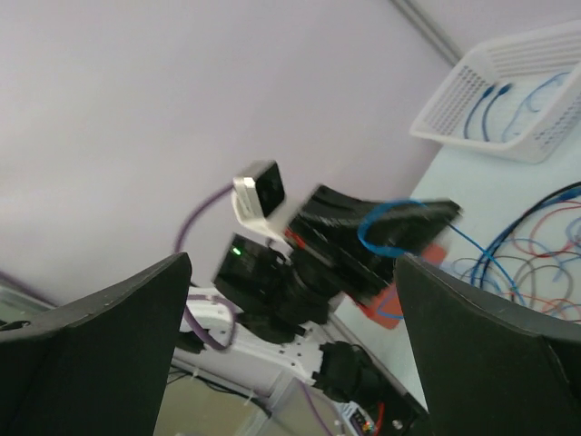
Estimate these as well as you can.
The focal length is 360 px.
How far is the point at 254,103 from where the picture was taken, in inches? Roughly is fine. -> around 31 inches
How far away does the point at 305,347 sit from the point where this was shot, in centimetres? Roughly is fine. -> around 58 centimetres
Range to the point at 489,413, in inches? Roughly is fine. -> around 3 inches
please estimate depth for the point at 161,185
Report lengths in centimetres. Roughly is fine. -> around 77 centimetres
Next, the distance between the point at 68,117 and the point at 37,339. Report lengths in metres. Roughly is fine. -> around 0.78 metres
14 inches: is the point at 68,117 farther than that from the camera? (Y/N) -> Y
